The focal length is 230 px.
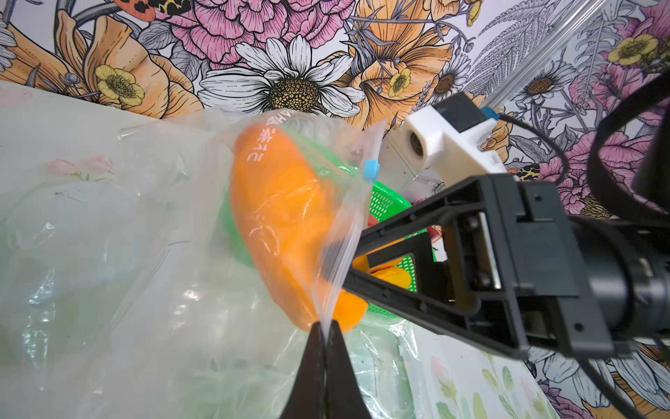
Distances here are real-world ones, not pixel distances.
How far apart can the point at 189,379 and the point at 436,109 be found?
322 millimetres

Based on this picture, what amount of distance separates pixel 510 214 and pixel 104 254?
1.214 ft

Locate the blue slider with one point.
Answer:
(371, 170)

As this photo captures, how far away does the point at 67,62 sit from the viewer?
0.33 meters

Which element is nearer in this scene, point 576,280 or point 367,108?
point 576,280

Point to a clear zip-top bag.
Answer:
[163, 254]

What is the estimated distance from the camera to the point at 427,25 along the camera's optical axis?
47.7 centimetres

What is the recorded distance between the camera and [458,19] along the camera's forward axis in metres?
0.49

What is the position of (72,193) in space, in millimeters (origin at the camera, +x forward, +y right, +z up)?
(283, -308, 10)

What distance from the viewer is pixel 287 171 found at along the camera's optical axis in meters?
0.15

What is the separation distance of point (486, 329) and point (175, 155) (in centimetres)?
45.4

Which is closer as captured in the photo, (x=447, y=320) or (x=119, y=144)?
(x=447, y=320)

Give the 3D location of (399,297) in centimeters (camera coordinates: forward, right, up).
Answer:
(11.5, 3.5, -4.3)

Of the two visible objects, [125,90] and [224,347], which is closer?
[224,347]

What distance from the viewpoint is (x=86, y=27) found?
31.3 cm

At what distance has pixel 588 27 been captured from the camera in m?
0.57

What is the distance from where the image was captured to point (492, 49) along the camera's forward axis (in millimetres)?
580

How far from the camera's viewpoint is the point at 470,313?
9.8cm

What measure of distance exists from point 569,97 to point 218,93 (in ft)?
2.69
